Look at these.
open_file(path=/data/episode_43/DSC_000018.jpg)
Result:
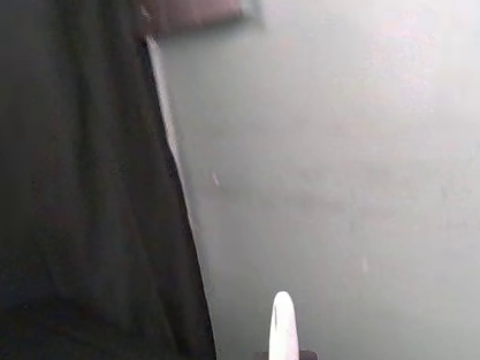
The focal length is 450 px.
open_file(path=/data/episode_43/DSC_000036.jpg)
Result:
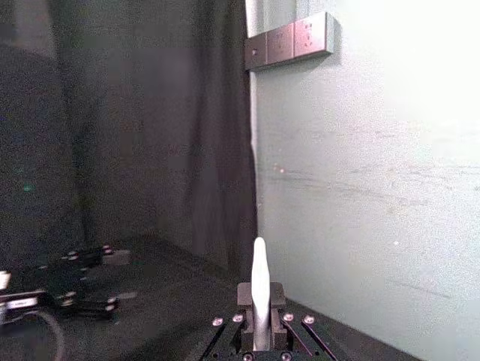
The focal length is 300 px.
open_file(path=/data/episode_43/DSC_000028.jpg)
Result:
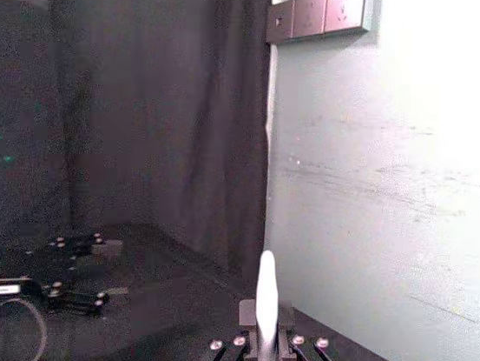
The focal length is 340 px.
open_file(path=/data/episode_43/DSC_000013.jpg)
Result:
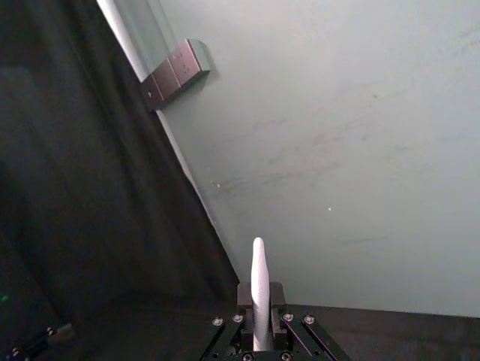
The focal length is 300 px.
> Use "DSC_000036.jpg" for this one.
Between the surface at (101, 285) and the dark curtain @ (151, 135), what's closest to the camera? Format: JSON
{"result": "surface at (101, 285)"}
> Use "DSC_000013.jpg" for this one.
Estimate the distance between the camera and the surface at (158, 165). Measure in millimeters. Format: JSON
{"result_mm": 938}
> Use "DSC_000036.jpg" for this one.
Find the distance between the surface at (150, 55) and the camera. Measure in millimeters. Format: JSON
{"result_mm": 785}
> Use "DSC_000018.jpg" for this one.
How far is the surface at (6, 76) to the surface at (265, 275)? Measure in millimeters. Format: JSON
{"result_mm": 622}
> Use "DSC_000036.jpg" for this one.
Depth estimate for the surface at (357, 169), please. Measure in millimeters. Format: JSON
{"result_mm": 706}
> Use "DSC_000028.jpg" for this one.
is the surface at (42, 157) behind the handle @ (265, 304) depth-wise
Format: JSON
{"result": true}
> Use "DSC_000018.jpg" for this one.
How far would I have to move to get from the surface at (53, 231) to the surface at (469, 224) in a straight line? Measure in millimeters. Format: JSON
{"result_mm": 771}
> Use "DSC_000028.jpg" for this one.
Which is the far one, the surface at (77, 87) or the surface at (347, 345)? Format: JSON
{"result": "surface at (77, 87)"}
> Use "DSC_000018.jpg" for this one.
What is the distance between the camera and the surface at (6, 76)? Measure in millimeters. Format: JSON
{"result_mm": 840}
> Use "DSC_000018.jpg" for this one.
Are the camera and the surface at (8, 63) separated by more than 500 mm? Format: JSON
{"result": true}
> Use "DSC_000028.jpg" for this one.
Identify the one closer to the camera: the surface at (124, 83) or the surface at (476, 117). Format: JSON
{"result": "surface at (476, 117)"}
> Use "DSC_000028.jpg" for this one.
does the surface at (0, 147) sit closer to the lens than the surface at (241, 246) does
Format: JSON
{"result": true}
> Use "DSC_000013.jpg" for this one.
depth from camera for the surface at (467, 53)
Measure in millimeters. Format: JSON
{"result_mm": 475}
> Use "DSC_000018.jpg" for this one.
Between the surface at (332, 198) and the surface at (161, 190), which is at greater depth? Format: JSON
{"result": "surface at (161, 190)"}
